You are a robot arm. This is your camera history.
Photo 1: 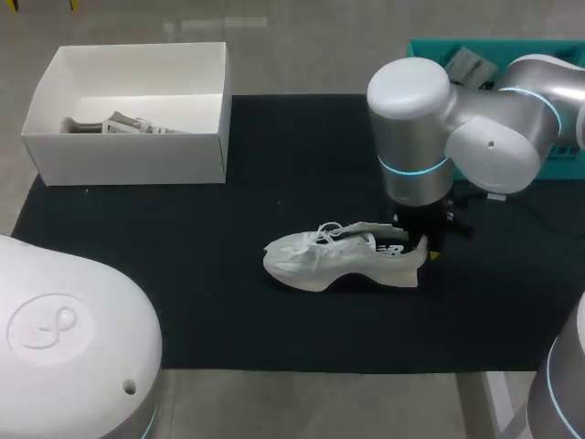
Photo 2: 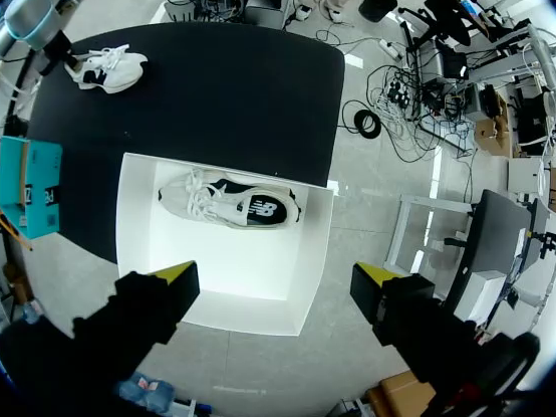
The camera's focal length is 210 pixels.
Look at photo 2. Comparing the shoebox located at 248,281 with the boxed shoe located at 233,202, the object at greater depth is the shoebox.
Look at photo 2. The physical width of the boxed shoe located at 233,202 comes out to 8.2 centimeters.
